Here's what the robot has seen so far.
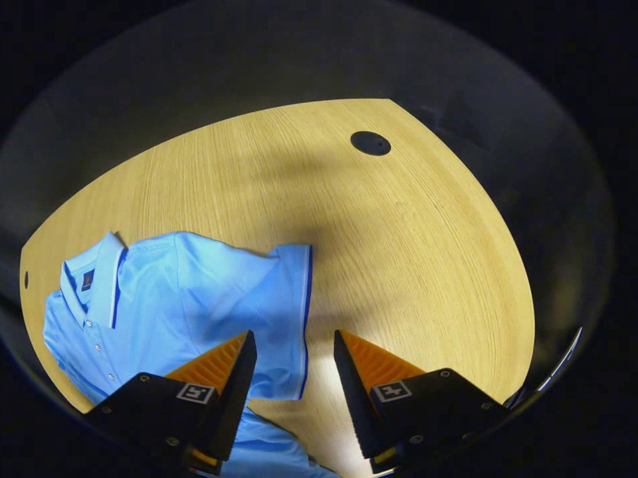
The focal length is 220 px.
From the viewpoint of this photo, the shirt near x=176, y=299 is 14.3 centimetres away.
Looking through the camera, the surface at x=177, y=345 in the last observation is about 12.6 centimetres away.
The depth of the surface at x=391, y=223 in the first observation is 19.5 centimetres.
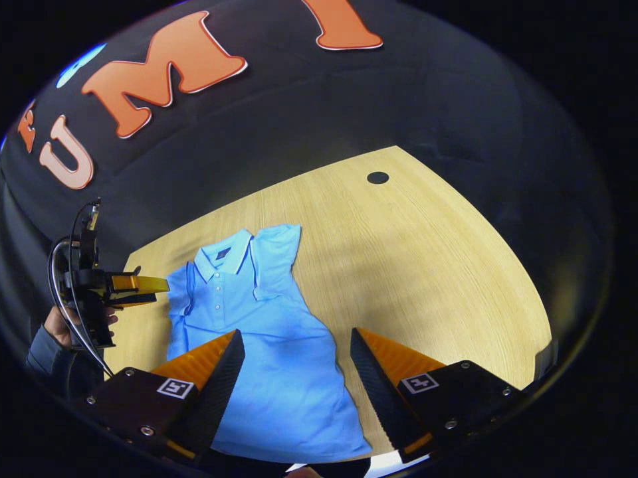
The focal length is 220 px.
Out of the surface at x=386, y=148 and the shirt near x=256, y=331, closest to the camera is the shirt near x=256, y=331.
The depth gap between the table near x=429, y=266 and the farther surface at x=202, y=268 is 11.6 centimetres.
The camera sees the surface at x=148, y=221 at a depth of 52.4 centimetres.
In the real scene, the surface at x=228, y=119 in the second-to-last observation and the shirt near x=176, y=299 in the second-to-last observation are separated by 27.8 centimetres, point to point.
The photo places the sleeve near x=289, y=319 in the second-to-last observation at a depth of 15.6 centimetres.
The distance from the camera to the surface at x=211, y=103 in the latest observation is 31.1 centimetres.
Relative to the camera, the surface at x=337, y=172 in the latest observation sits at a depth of 53.5 centimetres.
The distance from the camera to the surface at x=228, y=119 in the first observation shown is 24.4 centimetres.
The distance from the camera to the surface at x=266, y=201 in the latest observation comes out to 53.4 centimetres.
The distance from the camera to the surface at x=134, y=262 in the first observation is 14.6 centimetres.
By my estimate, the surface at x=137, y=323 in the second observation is 36.3 centimetres from the camera.
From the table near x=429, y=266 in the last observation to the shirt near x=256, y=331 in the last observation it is 30.1 centimetres.
